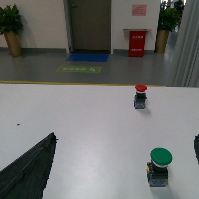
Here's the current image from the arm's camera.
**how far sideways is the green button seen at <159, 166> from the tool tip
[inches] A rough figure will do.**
3 inches right, approximately.

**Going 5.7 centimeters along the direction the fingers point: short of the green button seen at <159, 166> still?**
Yes.

